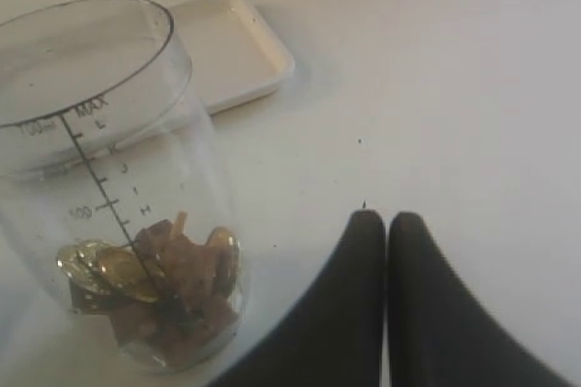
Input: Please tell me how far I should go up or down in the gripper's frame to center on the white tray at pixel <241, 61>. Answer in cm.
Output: Move 6.8cm down.
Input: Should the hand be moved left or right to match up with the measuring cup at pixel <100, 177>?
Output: The answer is left.
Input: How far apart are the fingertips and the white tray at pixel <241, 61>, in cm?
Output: It measures 41.1cm.
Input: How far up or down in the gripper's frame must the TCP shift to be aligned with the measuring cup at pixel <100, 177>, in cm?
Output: Go 2.0cm down.
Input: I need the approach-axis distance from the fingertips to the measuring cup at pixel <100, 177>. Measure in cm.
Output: 8.6cm along the approach axis.
